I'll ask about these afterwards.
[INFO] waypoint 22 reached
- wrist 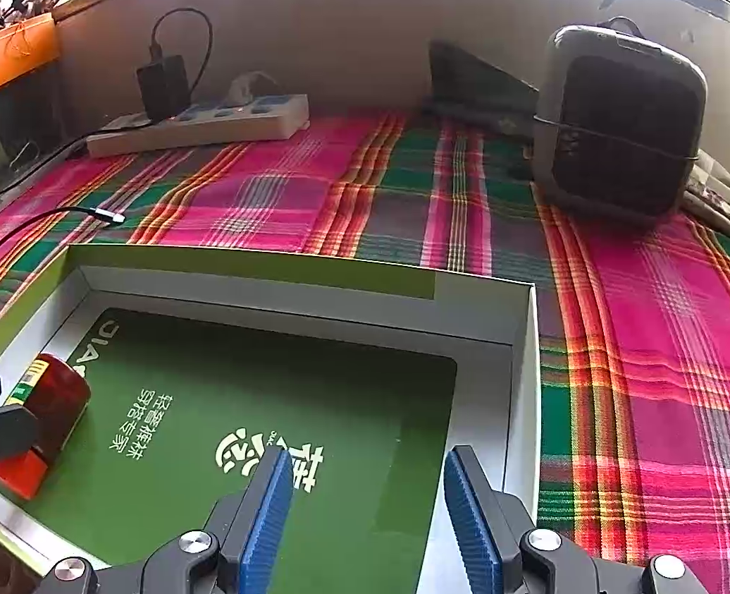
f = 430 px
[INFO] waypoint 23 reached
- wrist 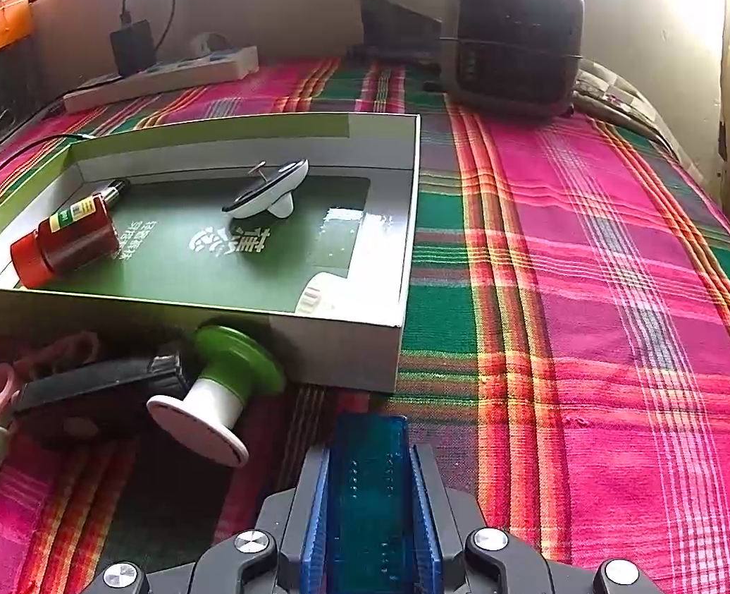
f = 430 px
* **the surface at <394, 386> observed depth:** 0.138 meters
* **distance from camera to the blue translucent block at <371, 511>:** 0.102 meters
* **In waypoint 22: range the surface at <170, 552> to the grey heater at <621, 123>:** 0.305 meters
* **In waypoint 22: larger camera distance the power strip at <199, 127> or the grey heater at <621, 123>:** the power strip
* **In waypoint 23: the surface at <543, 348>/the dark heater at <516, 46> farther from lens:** the dark heater at <516, 46>
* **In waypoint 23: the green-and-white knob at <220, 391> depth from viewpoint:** 0.118 meters
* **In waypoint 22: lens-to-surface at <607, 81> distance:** 0.217 meters
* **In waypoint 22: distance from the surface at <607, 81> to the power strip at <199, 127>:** 0.356 meters
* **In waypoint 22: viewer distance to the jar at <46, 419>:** 0.134 meters
